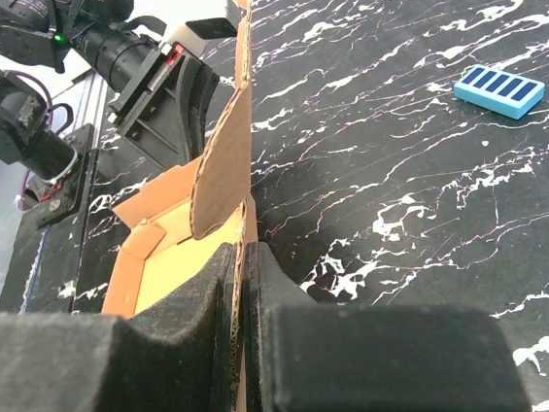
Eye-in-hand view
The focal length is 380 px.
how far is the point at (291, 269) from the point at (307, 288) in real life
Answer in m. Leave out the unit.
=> 0.023
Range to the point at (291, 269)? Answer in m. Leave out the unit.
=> 0.306
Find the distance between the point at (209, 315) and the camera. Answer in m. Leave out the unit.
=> 0.083
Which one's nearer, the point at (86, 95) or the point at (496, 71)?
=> point at (496, 71)
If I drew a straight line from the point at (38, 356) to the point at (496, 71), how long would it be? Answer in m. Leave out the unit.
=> 0.369
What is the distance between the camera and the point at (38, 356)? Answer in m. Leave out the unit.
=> 0.031
